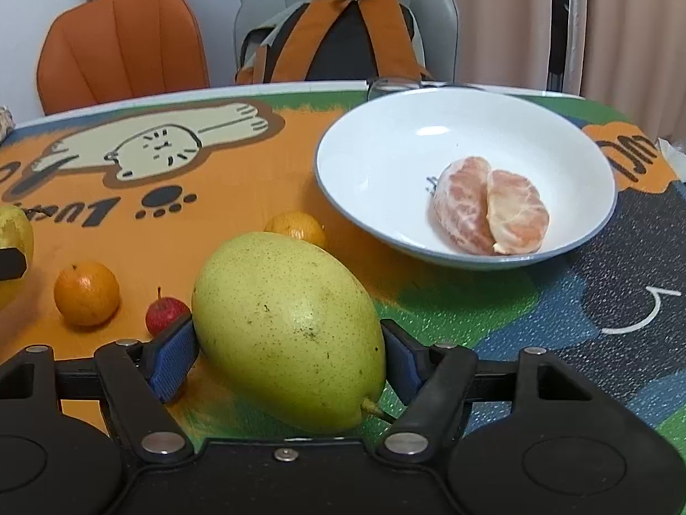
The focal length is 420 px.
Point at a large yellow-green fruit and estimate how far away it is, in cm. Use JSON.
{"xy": [284, 319], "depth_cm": 10.7}
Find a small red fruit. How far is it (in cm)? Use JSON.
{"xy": [164, 309], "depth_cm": 21.6}
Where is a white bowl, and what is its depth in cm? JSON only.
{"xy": [380, 161], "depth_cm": 29.9}
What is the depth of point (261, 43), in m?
0.754
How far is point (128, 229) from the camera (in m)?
0.314
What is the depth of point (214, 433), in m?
0.176
